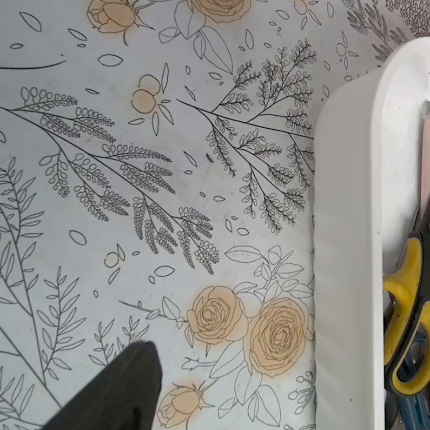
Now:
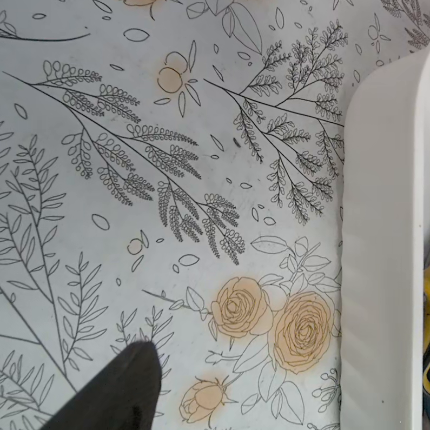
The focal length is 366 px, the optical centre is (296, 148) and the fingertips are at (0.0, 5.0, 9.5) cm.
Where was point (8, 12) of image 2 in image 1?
out of view
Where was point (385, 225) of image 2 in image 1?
[348, 233]
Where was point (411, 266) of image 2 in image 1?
[371, 269]
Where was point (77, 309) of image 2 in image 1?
[55, 321]
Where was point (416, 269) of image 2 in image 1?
[376, 272]
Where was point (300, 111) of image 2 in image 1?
[271, 126]
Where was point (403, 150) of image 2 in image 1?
[361, 162]
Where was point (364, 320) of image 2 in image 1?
[335, 323]
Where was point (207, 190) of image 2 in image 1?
[181, 204]
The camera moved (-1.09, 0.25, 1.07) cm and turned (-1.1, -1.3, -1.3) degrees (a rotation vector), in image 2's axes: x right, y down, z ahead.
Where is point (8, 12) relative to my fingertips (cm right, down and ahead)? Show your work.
Same point in image 1: out of view, so can't triangulate
Estimated depth ≈ 12.7 cm
Right of the camera ≈ -10.0 cm
Down from the camera ≈ -4.4 cm
From the fingertips = (right, down, depth) - fingertips = (-10.0, -4.4, 12.7) - (0.0, 5.0, 9.5) = (-10.0, -9.4, 3.2) cm
Would the fingertips close on that exact spot? no
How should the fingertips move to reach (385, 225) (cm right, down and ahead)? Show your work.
Same point in image 1: (348, 233)
Lens distortion: small
With the camera's turn undone = (348, 233) rotated by (1.1, 1.3, 1.3) degrees = (354, 227)
Shift in x = 354 - 385 = -31 px
Pixels from centre = 354 - 296 = 58 px
Depth = (focal length · move right - pixels from centre · move ahead) / shift = (366 · (-1.09) - 58 · 1.07) / (-31) = (-398.94 - 62.06) / (-31) = -461 / (-31) = 14.9 cm
Right of the camera = (x - centre x) · depth / focal length = (385 - 296) · 14.9 / 366 = 3.6 cm
Down from the camera = (y - centre y) · depth / focal length = (225 - 148) · 14.9 / 366 = 3.1 cm
From the fingertips = (right, down, depth) - fingertips = (3.6, 3.1, 14.9) - (0.0, 5.0, 9.5) = (3.6, -1.9, 5.4) cm
Would the fingertips close on that exact spot? no
